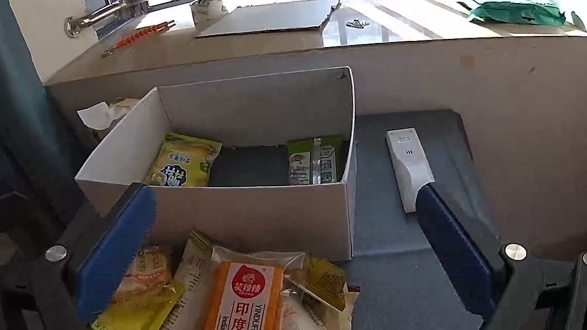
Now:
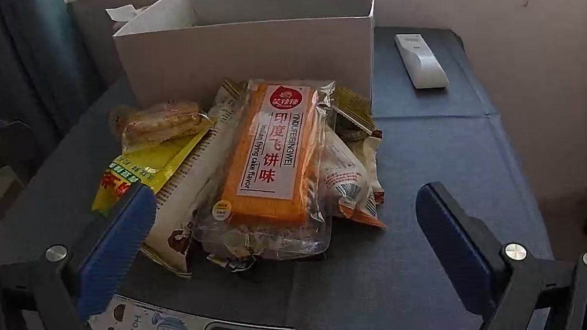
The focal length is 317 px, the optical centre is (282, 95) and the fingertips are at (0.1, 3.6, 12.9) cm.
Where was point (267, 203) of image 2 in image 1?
out of view
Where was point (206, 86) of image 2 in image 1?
[176, 232]
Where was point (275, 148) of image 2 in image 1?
out of view
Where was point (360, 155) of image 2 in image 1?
[334, 316]
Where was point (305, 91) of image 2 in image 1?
[268, 274]
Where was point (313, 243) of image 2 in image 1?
out of view
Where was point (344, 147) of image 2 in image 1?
[311, 328]
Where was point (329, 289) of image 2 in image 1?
out of view
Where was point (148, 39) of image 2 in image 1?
[108, 187]
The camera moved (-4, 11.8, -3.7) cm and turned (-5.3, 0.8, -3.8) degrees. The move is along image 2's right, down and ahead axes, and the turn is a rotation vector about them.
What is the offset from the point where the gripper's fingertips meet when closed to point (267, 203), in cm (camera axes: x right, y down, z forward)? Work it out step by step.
Same point in image 1: out of view, so can't triangulate
Depth ≈ 18.6 cm
Right of the camera ≈ -0.9 cm
Down from the camera ≈ 6.6 cm
From the fingertips = (right, down, depth) - fingertips = (-0.9, 6.6, 18.6) - (0.1, 3.6, 12.9) = (-1.0, 3.0, 5.7) cm
If I closed now, would that point be between the fingertips? no
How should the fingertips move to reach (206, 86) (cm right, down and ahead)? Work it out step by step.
Same point in image 1: (176, 232)
Lens distortion: too large to triangulate
Depth ≈ 34.2 cm
Right of the camera = (x - centre x) · depth / focal length = (206 - 282) · 34.2 / 317 = -8.2 cm
Down from the camera = (y - centre y) · depth / focal length = (86 - 95) · 34.2 / 317 = -1.0 cm
From the fingertips = (right, down, depth) - fingertips = (-8.2, -1.0, 34.2) - (0.1, 3.6, 12.9) = (-8.3, -4.6, 21.3) cm
If I closed now, would that point be between the fingertips? no
